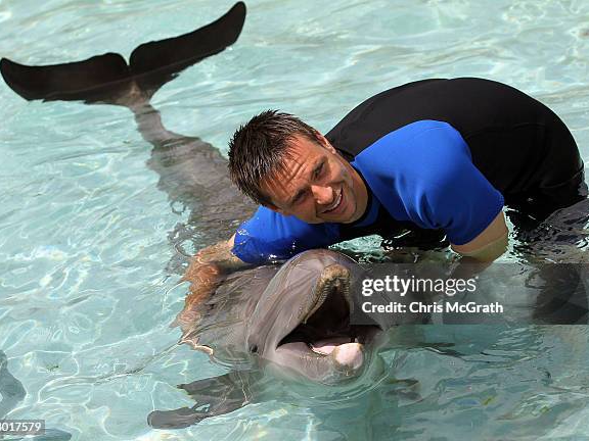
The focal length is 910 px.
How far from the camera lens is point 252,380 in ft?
11.9

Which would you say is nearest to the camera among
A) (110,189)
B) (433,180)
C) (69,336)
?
(433,180)

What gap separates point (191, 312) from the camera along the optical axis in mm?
4105

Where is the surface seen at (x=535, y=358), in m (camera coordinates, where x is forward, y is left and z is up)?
(3.77, -1.00, -0.58)

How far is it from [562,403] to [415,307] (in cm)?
67

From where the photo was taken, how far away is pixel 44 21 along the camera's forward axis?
8169 millimetres

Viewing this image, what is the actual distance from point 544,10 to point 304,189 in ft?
14.3

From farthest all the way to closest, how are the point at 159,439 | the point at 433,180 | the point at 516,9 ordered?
the point at 516,9
the point at 159,439
the point at 433,180

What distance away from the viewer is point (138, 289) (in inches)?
182

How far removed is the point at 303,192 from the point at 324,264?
265 mm

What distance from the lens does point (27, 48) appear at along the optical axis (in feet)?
25.3

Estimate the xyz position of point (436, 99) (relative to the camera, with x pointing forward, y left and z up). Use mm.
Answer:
(3465, -540, 462)

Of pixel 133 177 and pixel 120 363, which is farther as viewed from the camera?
pixel 133 177

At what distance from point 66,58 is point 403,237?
448 centimetres

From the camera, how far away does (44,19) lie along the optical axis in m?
8.20

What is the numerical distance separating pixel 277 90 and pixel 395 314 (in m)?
3.25

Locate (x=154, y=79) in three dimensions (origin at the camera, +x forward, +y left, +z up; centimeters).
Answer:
(617, 95, 96)

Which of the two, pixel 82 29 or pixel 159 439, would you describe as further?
pixel 82 29

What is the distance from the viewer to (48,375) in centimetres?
414

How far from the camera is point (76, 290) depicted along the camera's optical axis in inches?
185

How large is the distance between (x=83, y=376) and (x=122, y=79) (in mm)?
2635

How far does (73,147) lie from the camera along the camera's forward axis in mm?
6127

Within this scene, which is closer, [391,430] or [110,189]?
[391,430]
